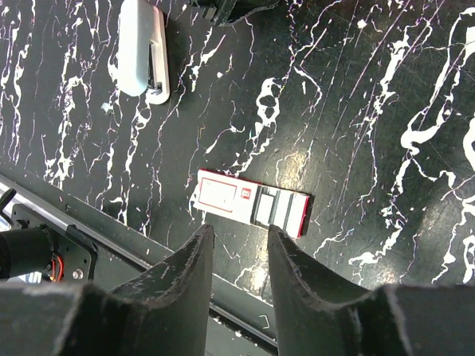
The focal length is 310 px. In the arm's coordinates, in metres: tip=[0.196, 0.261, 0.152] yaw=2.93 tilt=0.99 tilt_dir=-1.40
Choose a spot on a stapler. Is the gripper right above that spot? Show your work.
Stapler: at (142, 39)
Going straight down, the gripper lands at: (324, 218)
Offset right in the picture ≈ -0.165 m
Offset up in the picture ≈ 0.178 m
Picture right, in the arm's axes = (cos(yaw), sin(yaw)) = (cos(2.93), sin(2.93)) = (-0.978, 0.210)
Picture up, in the arm's axes = (-sin(yaw), cos(yaw)) = (-0.210, -0.978)
Move = offset right · picture right + offset up · picture up = -0.165 · (-0.978, 0.210) + 0.178 · (-0.210, -0.978) = (0.124, -0.209) m
Target = tip + move = (0.196, 0.261) + (0.124, -0.209) = (0.320, 0.052) m
Distance to move = √(0.124² + (-0.209)²) = 0.243 m
Lined up (within 0.02 m)? 0.243 ≥ 0.02, so no
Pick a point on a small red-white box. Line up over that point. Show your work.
Small red-white box: at (246, 202)
Going straight down, the gripper lands at: (324, 218)
Offset right in the picture ≈ -0.068 m
Offset up in the picture ≈ 0.014 m
Picture right, in the arm's axes = (cos(yaw), sin(yaw)) = (cos(2.93), sin(2.93)) = (-0.978, 0.210)
Picture up, in the arm's axes = (-sin(yaw), cos(yaw)) = (-0.210, -0.978)
Move = offset right · picture right + offset up · picture up = -0.068 · (-0.978, 0.210) + 0.014 · (-0.210, -0.978) = (0.064, -0.028) m
Target = tip + move = (0.196, 0.261) + (0.064, -0.028) = (0.260, 0.233) m
Distance to move = √(0.064² + (-0.028)²) = 0.070 m
Already lined up (within 0.02 m)? 0.070 ≥ 0.02, so no
